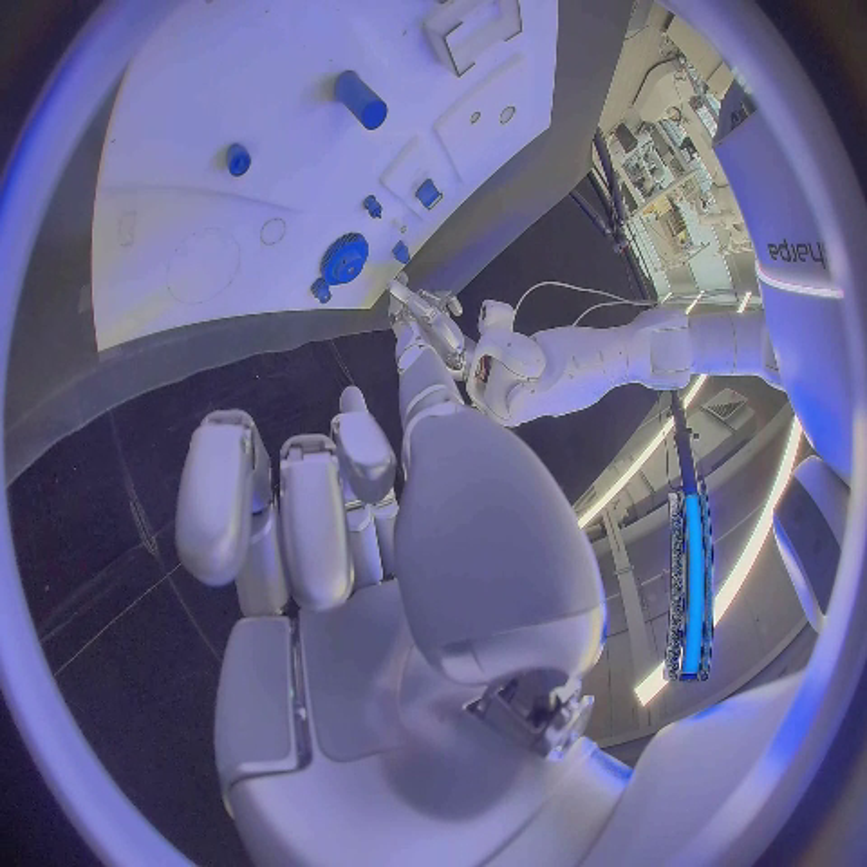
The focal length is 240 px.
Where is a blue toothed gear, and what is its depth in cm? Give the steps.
Pixel: (344, 261)
Edge pixels: (324, 279), (364, 239)
Apparent span = √((364 − 324)² + (279 − 239)²) = 57 px
Physical span ≈ 5.7 cm
Depth = focal length × physical span / apparent span = 240 × 5.7 / 57 = 24.0 cm
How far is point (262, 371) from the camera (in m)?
0.674
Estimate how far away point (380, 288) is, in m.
0.389
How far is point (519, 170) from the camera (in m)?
0.295
